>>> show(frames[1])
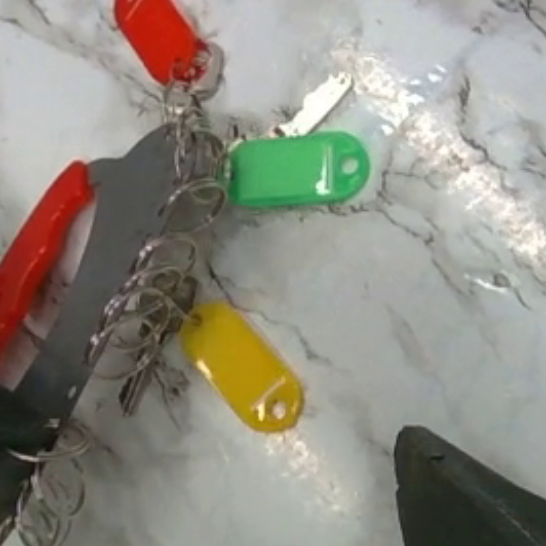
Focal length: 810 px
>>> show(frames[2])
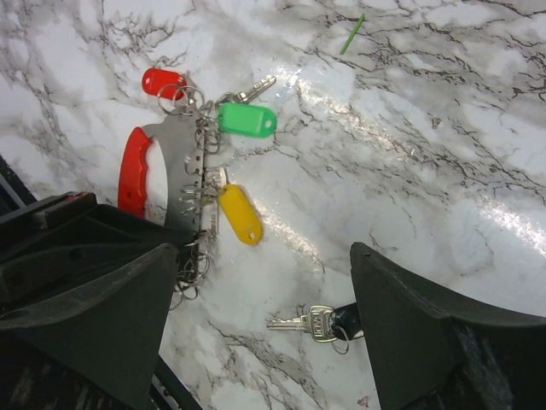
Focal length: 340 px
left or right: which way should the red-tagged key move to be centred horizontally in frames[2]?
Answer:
right
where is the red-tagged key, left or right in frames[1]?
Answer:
left
